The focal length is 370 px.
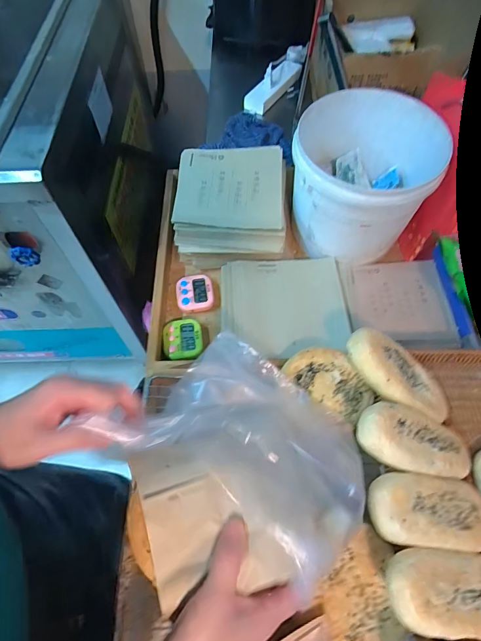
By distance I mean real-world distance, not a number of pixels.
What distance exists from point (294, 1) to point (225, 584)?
116.4cm

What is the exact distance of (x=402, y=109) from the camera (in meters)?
0.559

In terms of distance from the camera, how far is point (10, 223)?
710 mm

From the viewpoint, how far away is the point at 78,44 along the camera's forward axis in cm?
77.3

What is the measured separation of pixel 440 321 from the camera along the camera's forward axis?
56.7cm

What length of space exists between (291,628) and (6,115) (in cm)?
90.7

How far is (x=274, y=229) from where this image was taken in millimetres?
570

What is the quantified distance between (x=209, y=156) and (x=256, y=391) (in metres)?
0.422

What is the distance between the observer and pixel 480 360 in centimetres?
48.8

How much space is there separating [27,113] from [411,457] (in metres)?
0.848

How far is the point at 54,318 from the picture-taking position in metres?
1.048

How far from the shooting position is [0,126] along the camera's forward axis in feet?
2.194

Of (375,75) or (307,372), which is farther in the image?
(375,75)

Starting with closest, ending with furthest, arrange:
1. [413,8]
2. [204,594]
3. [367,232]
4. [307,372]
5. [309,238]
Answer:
[204,594] < [307,372] < [367,232] < [309,238] < [413,8]

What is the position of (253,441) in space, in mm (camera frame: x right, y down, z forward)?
(12, 111, 335)

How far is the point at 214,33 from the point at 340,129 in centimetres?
66.0

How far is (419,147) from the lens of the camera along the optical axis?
582 millimetres

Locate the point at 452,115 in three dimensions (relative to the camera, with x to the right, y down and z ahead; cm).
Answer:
(30.5, -29.5, 52.7)

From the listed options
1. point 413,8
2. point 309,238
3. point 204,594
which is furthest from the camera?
point 413,8

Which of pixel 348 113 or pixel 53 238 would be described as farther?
pixel 53 238

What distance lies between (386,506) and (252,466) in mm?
135

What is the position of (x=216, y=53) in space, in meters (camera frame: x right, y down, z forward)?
(-0.068, -0.758, 1.039)

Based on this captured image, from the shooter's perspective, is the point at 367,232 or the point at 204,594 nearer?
the point at 204,594
